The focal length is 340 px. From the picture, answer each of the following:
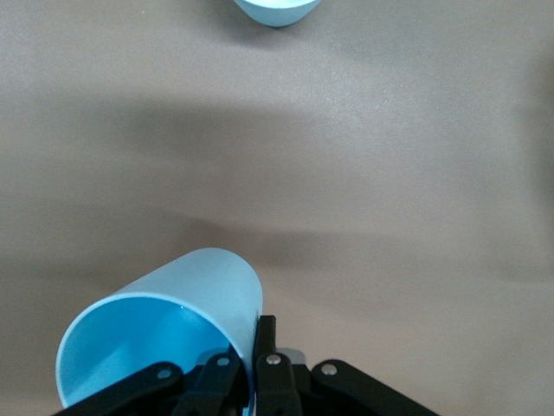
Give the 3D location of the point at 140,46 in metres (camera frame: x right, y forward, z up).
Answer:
(-0.092, 0.221, 0.109)

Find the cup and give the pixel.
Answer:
(195, 281)

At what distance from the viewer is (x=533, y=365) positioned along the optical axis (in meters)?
0.297

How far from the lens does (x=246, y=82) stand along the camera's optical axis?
0.750 feet

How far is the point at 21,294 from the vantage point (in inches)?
10.90

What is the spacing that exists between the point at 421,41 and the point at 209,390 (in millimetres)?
236

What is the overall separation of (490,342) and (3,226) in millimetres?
415

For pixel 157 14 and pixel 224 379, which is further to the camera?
pixel 157 14

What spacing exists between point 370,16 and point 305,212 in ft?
0.457

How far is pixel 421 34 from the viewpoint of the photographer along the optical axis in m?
0.219

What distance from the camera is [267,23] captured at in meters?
0.212

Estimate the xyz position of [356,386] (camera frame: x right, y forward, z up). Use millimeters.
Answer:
(23, 100, -53)

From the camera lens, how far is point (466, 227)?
259 mm

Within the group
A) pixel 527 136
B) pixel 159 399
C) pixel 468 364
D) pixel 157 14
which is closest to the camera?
pixel 159 399

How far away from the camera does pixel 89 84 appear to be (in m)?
0.228

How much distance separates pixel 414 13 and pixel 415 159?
3.76 inches

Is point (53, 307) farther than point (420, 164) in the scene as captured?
Yes

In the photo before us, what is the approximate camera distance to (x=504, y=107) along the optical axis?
23.3cm
